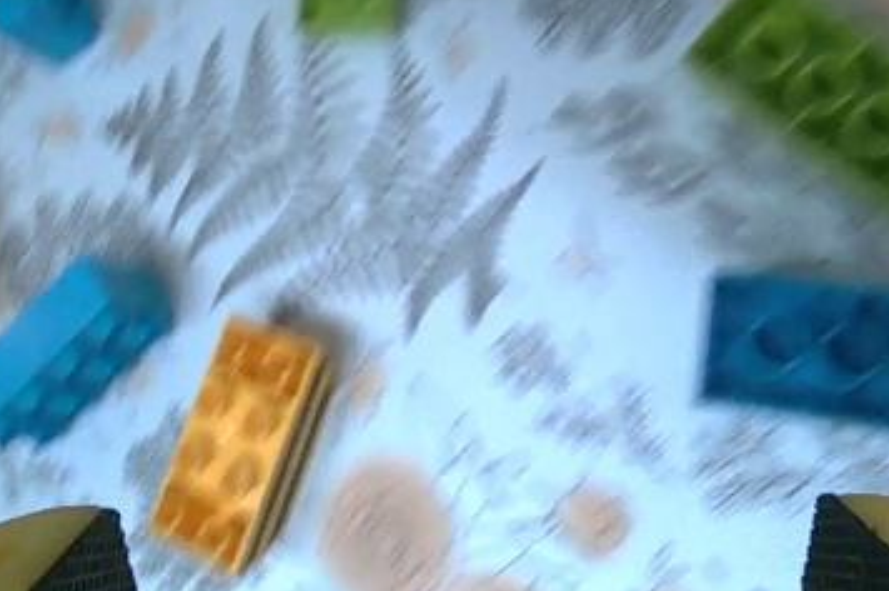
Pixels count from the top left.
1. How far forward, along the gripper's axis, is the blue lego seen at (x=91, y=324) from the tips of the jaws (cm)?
About 17cm.
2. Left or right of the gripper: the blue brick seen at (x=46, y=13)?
Left, as far as I can tell.
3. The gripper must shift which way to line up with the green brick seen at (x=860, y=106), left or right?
Hmm, right.
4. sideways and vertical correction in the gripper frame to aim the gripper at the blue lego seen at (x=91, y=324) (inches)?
It's 4in left and 3in down in the gripper's frame.
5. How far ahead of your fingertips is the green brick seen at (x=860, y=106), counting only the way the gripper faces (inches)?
6in from the fingertips.
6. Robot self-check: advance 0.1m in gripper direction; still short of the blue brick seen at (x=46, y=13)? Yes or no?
yes
